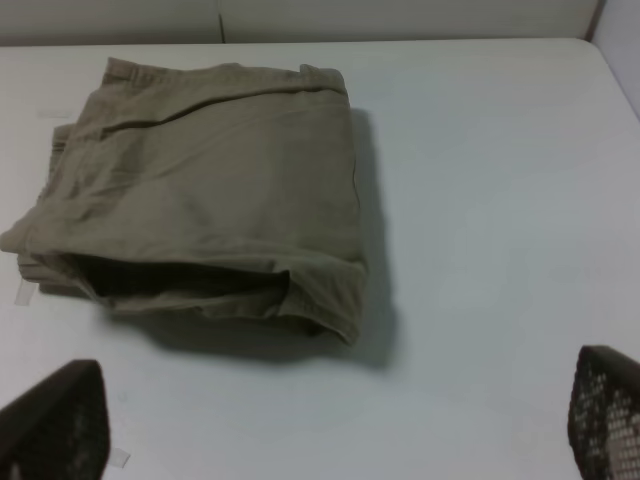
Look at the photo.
Point (258, 88) is at a depth of 52.3 cm.
Comparing how far point (88, 138) and point (338, 53) are from the camera, the nearer is point (88, 138).
The camera sees point (578, 82) at a depth of 62.6 cm.
Point (89, 218) appears at a camera distance of 41.2 cm.
Point (240, 444) appears at a camera distance of 38.2 cm.
Relative to the camera, point (402, 356) sits at a depth of 42.3 cm.
